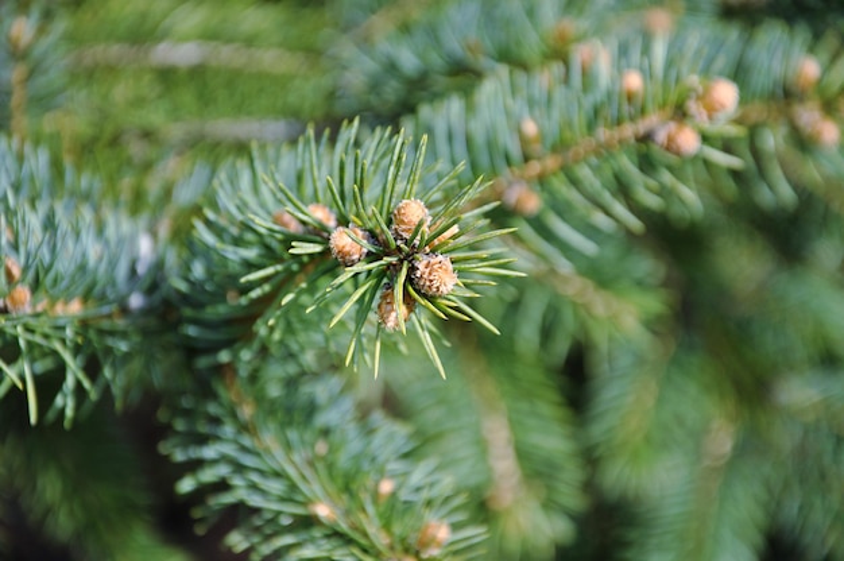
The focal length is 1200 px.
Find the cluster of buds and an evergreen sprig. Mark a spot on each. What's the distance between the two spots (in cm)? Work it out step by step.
Cluster of buds: at (401, 247), depth: about 19.3 cm
Evergreen sprig: at (347, 239), depth: about 19.6 cm
Difference across the image: about 0.9 cm
Depth difference = 19.6 - 19.3 = 0.3 cm
Straight-line distance = sqrt(difference across the image^2 + depth difference^2) = sqrt(0.9^2 + 0.3^2) = 0.9 cm
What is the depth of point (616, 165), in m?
0.249
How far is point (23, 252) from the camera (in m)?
0.216
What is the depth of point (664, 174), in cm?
24.8
